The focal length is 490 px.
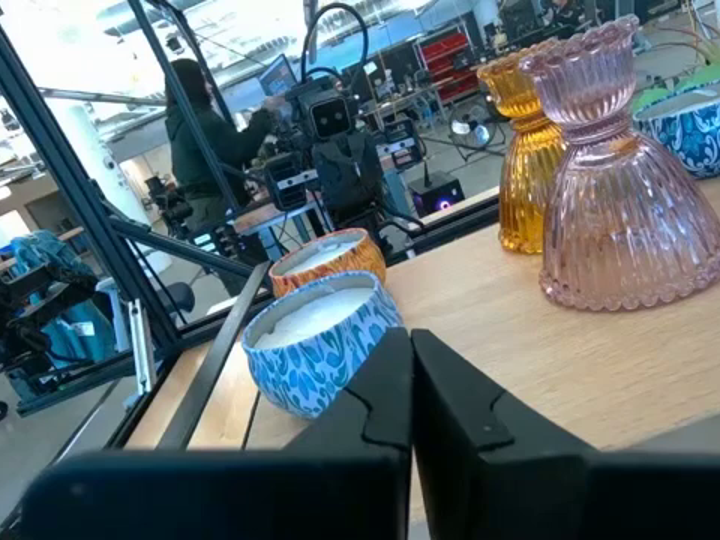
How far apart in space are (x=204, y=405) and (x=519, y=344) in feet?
0.365

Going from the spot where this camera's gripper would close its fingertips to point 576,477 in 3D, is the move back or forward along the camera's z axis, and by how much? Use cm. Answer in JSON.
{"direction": "back", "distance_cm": 7.1}

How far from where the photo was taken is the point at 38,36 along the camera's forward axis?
3361mm

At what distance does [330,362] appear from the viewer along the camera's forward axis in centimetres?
16.5

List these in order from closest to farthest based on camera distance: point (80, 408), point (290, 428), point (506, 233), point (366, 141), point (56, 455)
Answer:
point (290, 428) < point (506, 233) < point (366, 141) < point (56, 455) < point (80, 408)

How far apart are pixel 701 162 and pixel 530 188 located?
0.083 metres

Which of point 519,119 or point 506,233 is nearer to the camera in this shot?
point 519,119

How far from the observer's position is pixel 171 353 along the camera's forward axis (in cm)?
77.6

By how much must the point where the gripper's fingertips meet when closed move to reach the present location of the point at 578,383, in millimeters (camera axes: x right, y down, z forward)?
(54, 16, 38)

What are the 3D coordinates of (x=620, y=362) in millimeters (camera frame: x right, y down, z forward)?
(80, 28, 148)

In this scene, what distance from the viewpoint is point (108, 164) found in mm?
3716

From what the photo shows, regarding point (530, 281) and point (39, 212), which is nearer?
point (530, 281)

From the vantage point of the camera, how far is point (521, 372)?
162mm

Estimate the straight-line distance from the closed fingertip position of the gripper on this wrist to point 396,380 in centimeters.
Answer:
3.1

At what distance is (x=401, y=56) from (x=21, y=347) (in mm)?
3352

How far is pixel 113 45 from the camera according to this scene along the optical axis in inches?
139.01

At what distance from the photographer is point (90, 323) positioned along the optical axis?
82.1cm

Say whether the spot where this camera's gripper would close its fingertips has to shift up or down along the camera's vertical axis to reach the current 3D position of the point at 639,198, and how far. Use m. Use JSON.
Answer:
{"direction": "up", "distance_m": 0.043}

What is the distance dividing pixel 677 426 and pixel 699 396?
0.012 meters

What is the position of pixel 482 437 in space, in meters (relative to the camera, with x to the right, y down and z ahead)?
(0.016, 0.021, 0.062)

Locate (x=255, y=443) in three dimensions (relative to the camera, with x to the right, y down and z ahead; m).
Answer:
(-0.040, 0.066, 0.187)

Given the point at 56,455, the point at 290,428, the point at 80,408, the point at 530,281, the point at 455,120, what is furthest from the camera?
the point at 455,120

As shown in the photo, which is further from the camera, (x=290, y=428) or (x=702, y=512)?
(x=290, y=428)

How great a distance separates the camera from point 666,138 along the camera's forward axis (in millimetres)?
236

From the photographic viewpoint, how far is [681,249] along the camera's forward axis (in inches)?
6.45

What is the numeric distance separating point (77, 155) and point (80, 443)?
2551 millimetres

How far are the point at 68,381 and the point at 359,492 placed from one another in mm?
949
